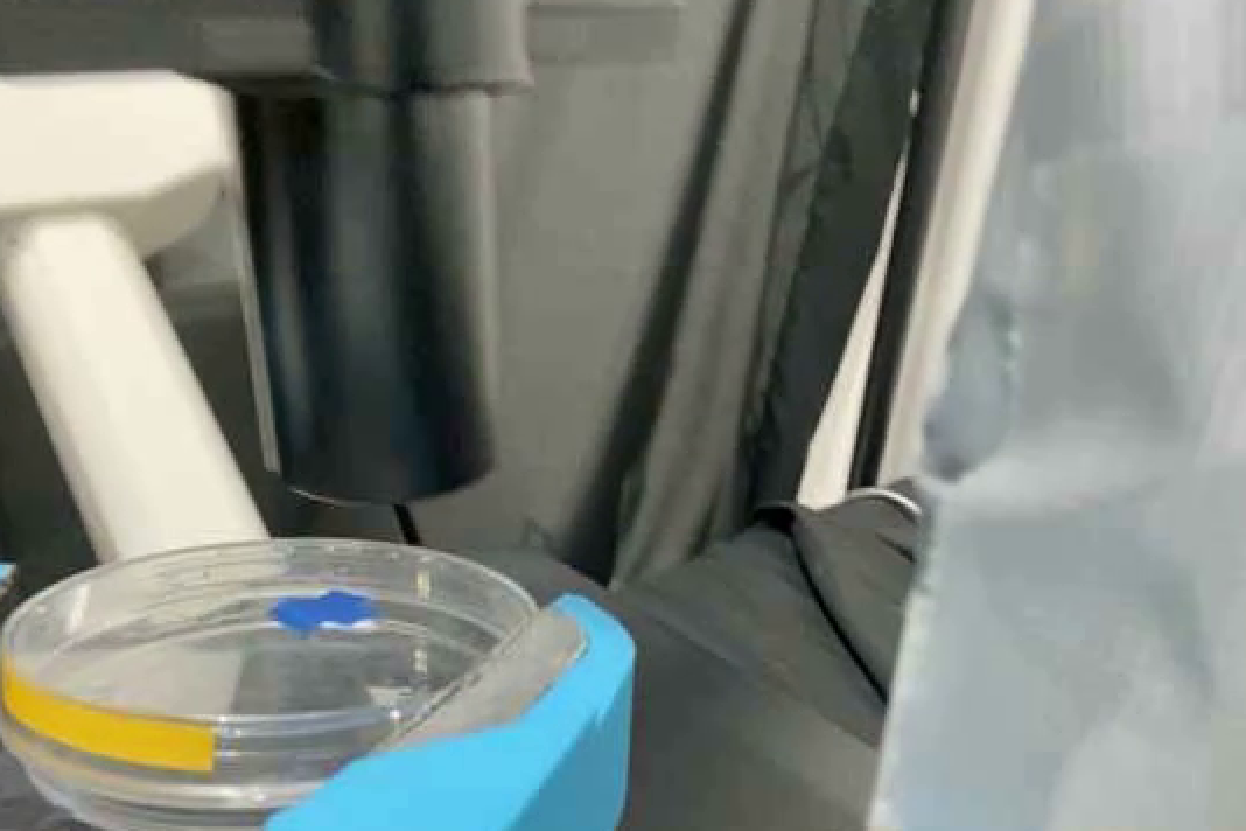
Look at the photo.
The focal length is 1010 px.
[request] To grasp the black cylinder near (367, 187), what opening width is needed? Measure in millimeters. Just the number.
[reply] 42
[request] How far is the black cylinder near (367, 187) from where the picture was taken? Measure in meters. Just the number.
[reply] 0.167
